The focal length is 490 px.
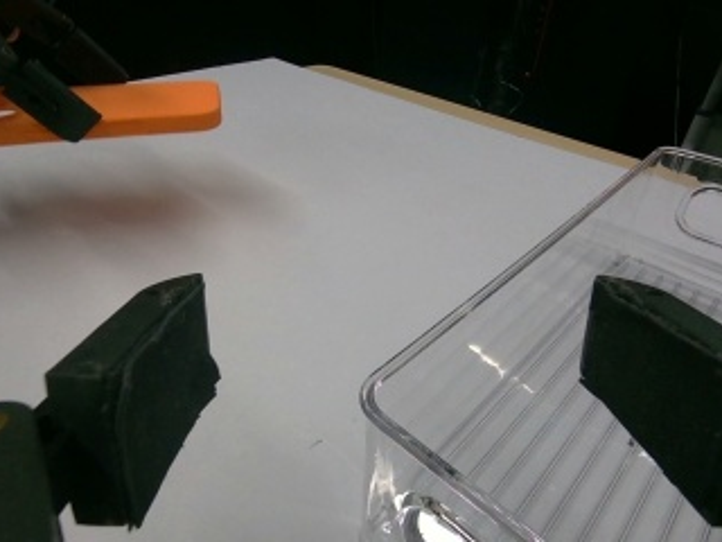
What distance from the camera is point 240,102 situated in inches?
21.16

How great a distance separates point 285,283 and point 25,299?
138 mm

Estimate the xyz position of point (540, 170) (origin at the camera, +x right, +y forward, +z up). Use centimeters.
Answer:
(15.5, 42.4, 8.7)

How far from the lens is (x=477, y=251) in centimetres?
31.4

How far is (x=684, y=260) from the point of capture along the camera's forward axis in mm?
290

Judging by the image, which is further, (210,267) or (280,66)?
(280,66)

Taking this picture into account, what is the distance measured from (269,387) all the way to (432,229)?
0.167 metres

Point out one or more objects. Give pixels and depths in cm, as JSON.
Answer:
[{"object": "lifted case", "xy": [138, 107], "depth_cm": 28.4}, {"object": "tray", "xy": [668, 260], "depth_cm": 29.7}]

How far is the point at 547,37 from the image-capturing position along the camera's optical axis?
1848 mm

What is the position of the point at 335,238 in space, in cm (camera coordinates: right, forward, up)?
(-1.7, 32.1, 2.1)

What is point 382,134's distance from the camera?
47.6 centimetres

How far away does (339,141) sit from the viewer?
46.1 centimetres

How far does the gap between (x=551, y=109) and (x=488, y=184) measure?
67.36 inches

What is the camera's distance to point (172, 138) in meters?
0.447

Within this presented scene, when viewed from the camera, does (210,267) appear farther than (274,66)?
No

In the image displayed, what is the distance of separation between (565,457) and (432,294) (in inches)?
4.35

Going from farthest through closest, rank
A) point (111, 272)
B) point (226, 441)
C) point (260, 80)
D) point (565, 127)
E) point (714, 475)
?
point (565, 127), point (260, 80), point (111, 272), point (226, 441), point (714, 475)

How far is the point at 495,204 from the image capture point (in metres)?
0.369
